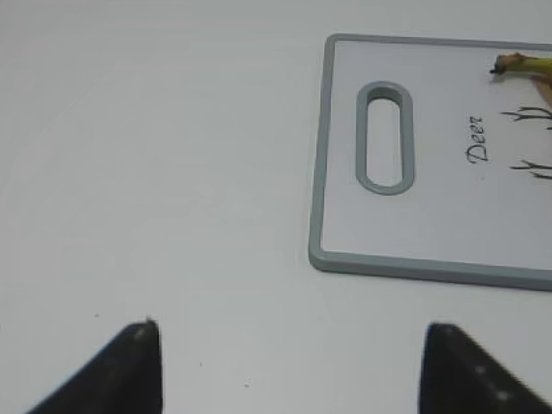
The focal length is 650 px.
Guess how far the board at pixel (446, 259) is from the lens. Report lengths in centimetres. 39.9 centimetres
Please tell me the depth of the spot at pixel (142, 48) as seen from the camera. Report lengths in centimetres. 54.3 centimetres
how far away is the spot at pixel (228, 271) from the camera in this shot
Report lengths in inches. 15.8 inches
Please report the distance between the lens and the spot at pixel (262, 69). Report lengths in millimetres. 522 millimetres
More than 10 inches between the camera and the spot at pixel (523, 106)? yes
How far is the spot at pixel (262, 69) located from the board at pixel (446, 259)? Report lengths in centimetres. 22.1 centimetres
